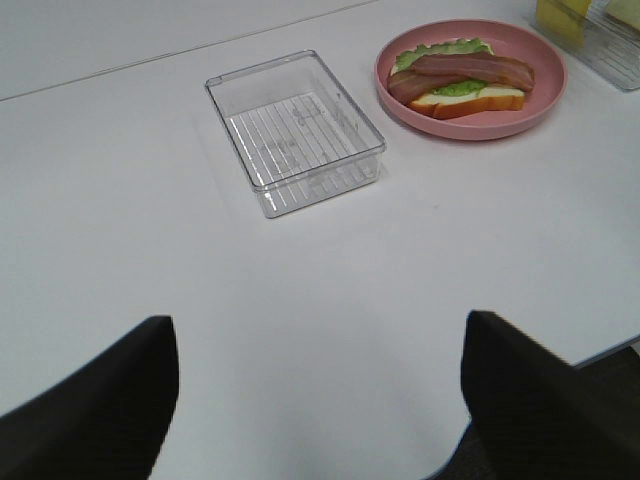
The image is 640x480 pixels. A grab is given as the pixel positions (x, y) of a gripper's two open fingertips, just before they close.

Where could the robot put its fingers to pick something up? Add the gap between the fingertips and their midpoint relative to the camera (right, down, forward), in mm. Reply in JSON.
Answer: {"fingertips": [[323, 120], [363, 105]], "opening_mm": 51, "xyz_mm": [28, -115, 538]}

